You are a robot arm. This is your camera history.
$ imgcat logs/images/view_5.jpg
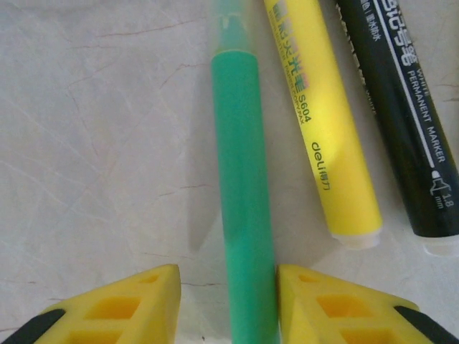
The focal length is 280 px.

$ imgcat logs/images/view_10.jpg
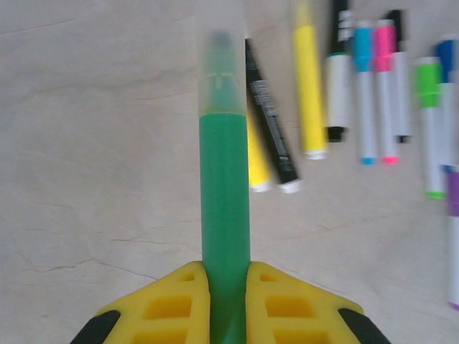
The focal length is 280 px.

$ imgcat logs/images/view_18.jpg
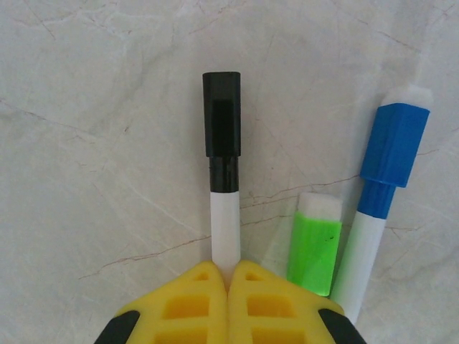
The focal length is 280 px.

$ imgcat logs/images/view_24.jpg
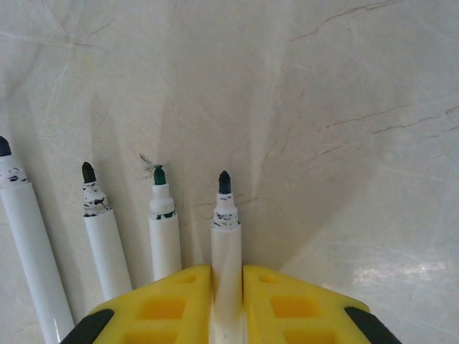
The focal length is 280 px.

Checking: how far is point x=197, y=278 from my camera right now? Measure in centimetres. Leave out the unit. 7.8
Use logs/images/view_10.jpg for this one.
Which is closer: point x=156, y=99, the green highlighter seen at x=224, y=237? green highlighter seen at x=224, y=237
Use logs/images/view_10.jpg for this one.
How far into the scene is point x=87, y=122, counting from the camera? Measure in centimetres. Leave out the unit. 19.1
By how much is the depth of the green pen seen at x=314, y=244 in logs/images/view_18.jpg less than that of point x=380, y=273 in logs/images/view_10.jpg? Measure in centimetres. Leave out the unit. 12.9
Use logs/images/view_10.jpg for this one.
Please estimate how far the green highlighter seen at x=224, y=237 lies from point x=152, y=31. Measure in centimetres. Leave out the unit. 17.9
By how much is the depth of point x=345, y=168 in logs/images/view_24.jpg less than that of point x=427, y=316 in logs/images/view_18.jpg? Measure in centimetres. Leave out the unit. 2.0
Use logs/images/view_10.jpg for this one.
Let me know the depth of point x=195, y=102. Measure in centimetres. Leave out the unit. 20.4
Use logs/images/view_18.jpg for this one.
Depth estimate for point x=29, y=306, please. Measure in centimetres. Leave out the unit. 9.5
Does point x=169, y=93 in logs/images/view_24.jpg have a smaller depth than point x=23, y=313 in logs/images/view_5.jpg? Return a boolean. true
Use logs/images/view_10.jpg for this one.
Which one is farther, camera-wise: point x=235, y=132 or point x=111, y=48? point x=111, y=48
